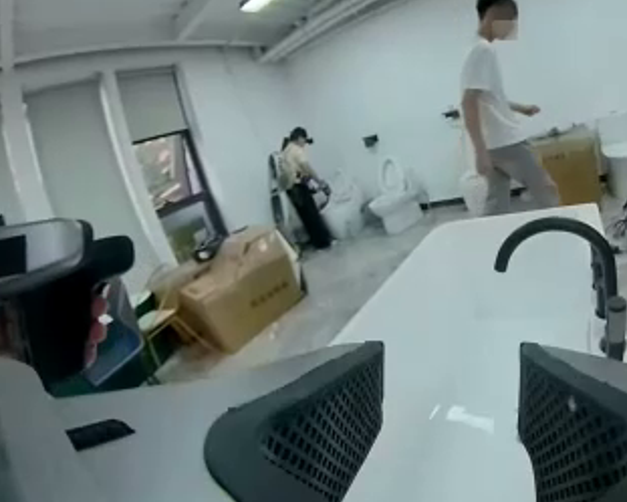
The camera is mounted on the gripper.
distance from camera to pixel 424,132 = 3.20 meters
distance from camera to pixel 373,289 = 2.43 meters
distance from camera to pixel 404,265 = 1.16 meters
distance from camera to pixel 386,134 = 3.57 meters
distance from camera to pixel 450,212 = 3.20 meters
